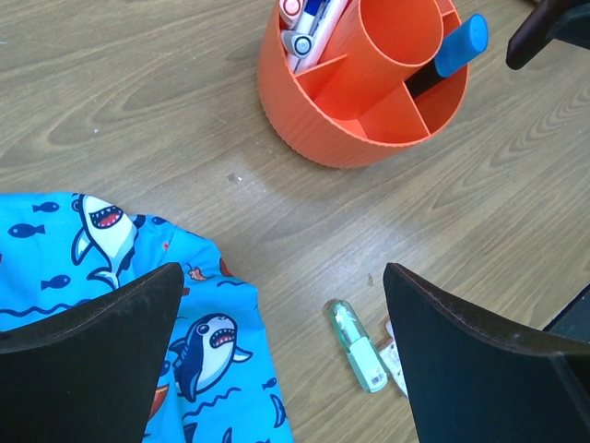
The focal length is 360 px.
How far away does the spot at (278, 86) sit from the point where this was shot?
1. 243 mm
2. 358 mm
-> 1
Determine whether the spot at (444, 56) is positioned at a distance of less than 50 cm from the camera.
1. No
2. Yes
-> 2
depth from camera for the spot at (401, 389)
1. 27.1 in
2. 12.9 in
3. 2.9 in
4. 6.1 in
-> 2
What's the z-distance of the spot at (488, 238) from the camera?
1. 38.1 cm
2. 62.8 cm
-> 1
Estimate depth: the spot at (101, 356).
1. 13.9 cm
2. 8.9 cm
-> 2
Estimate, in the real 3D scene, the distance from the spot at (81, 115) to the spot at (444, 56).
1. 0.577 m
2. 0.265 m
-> 2
